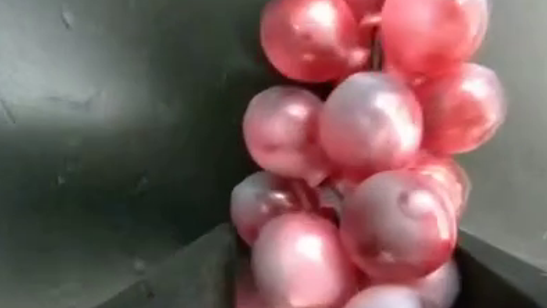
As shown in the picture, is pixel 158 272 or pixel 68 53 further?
pixel 68 53

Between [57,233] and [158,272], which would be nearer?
[158,272]

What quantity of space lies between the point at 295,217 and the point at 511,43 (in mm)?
78

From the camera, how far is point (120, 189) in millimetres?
106

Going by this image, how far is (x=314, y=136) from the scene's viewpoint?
0.087 m

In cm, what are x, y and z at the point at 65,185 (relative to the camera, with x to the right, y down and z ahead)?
(-4.7, 0.7, 10.5)

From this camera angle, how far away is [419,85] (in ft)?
0.288

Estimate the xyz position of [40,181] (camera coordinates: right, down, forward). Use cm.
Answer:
(-5.2, 0.6, 10.4)

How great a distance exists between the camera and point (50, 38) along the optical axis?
9.9 cm

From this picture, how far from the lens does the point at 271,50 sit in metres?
0.092

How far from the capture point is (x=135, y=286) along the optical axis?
0.073 m

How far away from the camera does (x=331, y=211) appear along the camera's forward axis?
0.091 meters

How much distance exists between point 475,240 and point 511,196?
42 millimetres

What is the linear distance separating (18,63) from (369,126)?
7.5 centimetres

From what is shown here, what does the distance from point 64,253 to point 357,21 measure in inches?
3.30

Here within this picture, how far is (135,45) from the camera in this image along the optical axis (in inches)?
4.02

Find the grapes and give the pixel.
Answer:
[365,169]
